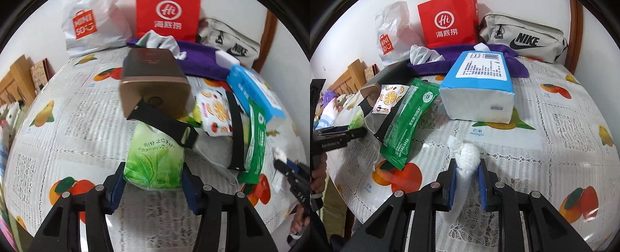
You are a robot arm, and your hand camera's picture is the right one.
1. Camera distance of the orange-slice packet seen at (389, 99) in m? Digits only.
0.173
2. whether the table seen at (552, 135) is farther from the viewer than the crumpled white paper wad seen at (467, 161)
Yes
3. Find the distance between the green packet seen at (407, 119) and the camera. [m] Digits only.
0.143
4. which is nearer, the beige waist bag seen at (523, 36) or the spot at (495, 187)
spot at (495, 187)
